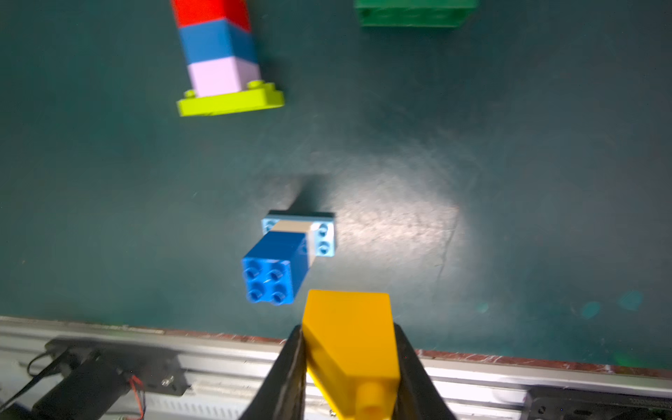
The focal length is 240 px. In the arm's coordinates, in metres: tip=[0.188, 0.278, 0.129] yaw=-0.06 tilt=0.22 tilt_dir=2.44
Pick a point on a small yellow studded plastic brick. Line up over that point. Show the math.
Small yellow studded plastic brick: at (350, 345)
Where the gripper would land: (342, 340)
Offset right in the image ≈ 0.004 m
Offset up in the image ≈ 0.011 m (measured parallel to the ground, though from here the point appears below the landing spot)
Image right, in the arm's axes = (cos(yaw), sin(yaw)) = (cos(-0.06), sin(-0.06)) = (0.998, -0.060)
Image up, in the arm's axes = (-sin(yaw), cos(yaw)) = (0.060, 0.998)
Move = offset right × image right + offset up × image up = 0.004 × (0.998, -0.060) + 0.011 × (0.060, 0.998) = (0.005, 0.011) m
New position = tip + move = (0.188, 0.278) + (0.005, 0.011) = (0.193, 0.289) m
Length of the move = √(0.005² + 0.011²) = 0.012 m
Lined up already (within 0.02 m)? 0.012 < 0.02, so yes
